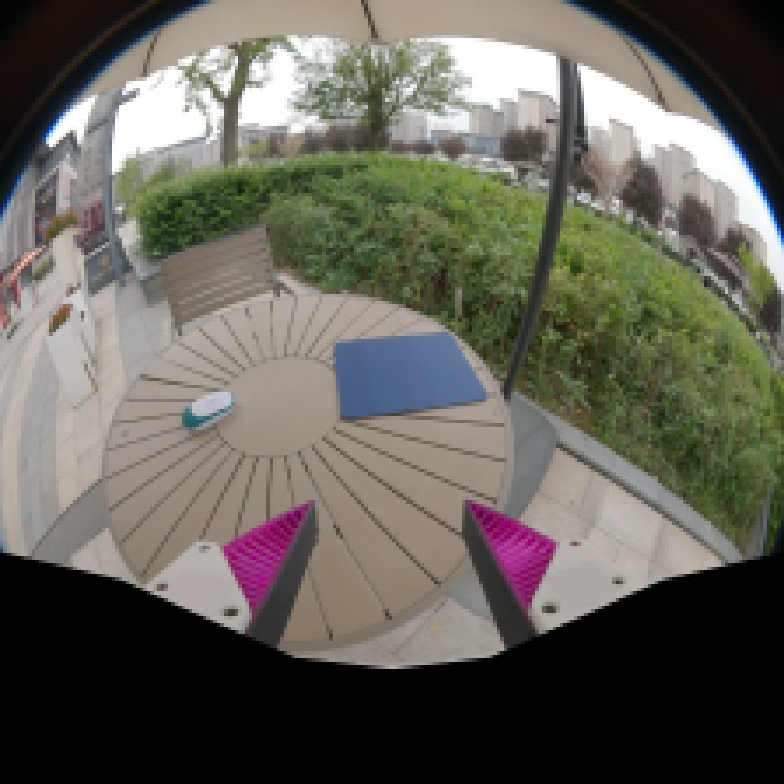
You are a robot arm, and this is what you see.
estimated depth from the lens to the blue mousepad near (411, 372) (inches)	22.0
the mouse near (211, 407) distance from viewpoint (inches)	17.5
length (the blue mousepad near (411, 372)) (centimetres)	25.9
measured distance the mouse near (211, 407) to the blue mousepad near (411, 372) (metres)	0.358
